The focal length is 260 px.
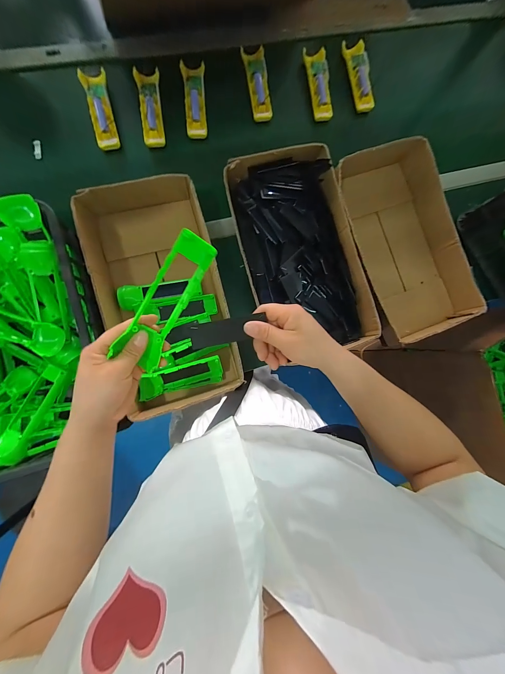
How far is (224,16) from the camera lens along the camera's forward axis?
0.606 m

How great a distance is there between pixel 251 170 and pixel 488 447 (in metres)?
0.862

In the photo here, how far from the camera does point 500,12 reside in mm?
743

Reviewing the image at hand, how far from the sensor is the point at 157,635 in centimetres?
15.9

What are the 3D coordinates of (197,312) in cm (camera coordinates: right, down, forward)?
(-11.9, -5.3, 55.6)

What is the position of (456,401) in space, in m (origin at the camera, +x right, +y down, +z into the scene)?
(0.541, 0.171, 0.686)

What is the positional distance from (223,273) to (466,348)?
0.624 meters

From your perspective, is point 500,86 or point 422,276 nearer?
point 422,276

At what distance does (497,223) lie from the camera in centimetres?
58.6

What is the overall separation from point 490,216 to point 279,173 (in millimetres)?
487

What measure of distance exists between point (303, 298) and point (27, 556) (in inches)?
20.38

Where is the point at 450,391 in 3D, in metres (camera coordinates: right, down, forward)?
(0.535, 0.147, 0.698)

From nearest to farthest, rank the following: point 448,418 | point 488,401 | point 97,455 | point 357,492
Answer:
1. point 357,492
2. point 97,455
3. point 488,401
4. point 448,418

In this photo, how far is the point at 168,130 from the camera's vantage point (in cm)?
59.2

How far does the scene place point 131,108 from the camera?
586mm

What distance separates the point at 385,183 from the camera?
2.007 feet

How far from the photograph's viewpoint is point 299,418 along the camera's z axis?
16.37 inches

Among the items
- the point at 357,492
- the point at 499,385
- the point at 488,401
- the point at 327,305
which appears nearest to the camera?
the point at 357,492

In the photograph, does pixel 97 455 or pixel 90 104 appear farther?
pixel 90 104

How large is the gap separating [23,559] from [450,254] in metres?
0.869

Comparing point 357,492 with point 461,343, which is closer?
point 357,492

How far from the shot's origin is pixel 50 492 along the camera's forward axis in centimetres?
26.1

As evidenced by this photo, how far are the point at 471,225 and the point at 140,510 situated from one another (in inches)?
32.88
